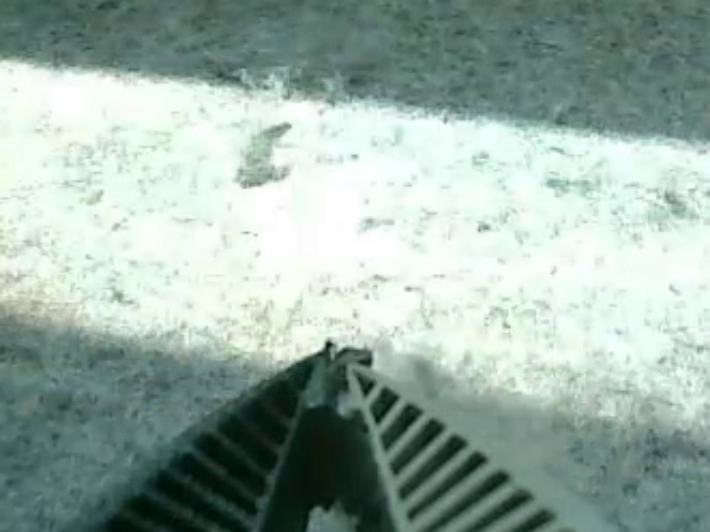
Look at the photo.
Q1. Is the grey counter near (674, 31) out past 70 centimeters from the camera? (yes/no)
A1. no

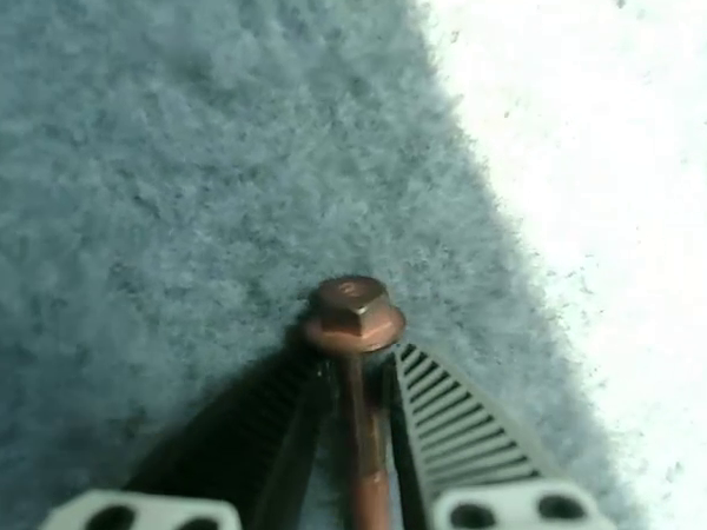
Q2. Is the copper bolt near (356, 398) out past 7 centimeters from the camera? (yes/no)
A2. yes

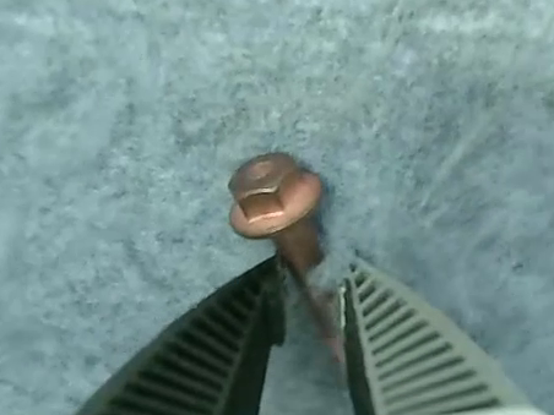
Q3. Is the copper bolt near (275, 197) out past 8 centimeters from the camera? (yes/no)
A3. yes

